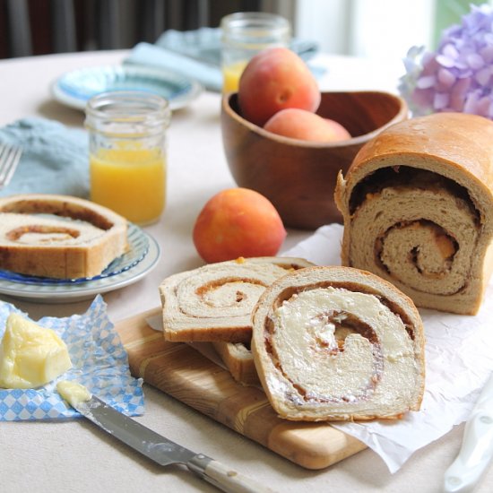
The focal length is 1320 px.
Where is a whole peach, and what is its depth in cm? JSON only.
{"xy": [237, 227], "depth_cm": 106.9}
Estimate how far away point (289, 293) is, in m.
0.94
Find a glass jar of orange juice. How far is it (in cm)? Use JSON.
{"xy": [128, 153], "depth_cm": 117.1}
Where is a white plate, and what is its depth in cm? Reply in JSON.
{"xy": [123, 80], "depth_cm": 147.5}
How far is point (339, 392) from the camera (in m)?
0.90
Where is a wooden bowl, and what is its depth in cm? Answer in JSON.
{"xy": [305, 160], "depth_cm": 111.9}
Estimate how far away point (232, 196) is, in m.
1.08
